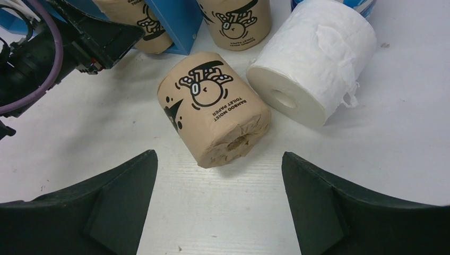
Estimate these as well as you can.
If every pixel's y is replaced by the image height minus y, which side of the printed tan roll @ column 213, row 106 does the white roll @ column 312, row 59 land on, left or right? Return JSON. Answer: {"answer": "right"}
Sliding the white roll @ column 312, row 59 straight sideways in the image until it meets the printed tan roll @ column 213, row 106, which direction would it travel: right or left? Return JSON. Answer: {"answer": "left"}
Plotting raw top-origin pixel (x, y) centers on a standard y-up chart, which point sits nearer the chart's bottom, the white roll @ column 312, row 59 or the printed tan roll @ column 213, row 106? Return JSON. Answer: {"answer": "the white roll"}
